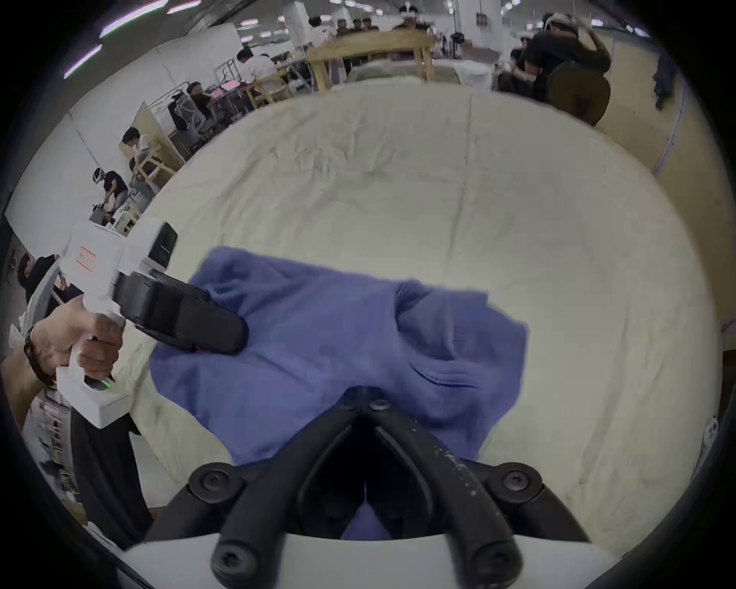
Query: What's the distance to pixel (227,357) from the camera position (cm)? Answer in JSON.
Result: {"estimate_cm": 14.2}
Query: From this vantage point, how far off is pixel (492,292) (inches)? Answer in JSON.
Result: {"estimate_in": 6.2}
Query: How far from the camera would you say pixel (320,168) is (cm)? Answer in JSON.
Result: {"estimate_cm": 27.8}
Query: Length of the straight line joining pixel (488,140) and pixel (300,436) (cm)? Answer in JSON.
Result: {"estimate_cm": 42.4}
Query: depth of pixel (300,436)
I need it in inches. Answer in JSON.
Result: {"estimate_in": 2.6}
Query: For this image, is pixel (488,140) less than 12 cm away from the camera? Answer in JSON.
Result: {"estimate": false}
